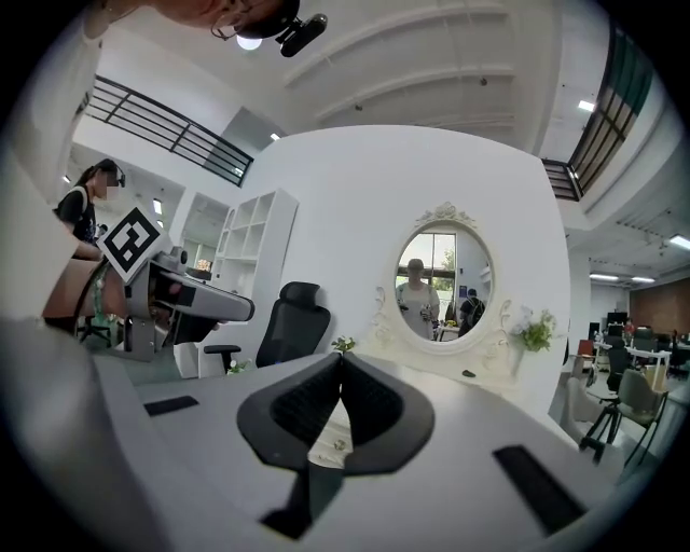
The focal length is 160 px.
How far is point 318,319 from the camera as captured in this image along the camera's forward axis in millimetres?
939

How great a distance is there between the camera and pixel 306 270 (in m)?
1.203

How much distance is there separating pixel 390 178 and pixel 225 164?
3557 mm

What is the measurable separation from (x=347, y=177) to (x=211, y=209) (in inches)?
121.05

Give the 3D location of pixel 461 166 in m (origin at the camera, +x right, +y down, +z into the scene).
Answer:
(0.684, -0.625, 0.740)

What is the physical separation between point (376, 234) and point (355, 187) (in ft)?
1.468

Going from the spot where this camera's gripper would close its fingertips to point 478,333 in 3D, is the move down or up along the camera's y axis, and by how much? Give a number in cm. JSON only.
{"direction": "down", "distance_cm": 20.9}

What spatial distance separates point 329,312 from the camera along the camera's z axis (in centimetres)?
94.9

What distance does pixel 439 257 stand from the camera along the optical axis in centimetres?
74.2

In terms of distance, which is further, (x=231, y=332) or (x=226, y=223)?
(x=226, y=223)

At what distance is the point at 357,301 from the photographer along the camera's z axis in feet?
3.095

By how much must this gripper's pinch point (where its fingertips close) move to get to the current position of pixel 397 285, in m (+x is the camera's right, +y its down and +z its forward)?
(0.265, 0.012, 0.692)

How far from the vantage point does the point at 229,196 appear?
8.120 ft

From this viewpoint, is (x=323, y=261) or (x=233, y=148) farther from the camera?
(x=233, y=148)

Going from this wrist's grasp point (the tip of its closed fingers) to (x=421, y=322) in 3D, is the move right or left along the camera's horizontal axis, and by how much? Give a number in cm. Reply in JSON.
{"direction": "right", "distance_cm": 36.1}

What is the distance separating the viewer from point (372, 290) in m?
0.909

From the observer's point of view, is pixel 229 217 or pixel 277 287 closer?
pixel 277 287

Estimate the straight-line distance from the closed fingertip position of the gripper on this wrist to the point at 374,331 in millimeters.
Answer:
715

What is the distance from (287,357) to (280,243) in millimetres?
896

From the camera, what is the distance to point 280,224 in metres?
1.301

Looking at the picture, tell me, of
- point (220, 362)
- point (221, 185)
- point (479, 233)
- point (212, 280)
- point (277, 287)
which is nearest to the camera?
point (479, 233)

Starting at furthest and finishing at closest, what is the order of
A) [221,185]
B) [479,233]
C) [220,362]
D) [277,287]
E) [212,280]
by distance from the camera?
[221,185] > [212,280] > [277,287] > [220,362] > [479,233]

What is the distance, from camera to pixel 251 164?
2.674 metres

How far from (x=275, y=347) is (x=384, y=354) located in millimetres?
686

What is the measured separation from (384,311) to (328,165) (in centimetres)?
136.7

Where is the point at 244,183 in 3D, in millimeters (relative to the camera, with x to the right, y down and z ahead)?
(-1891, -1647, 2522)

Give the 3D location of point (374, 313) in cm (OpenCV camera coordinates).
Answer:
(15.7, 22.4, 87.0)
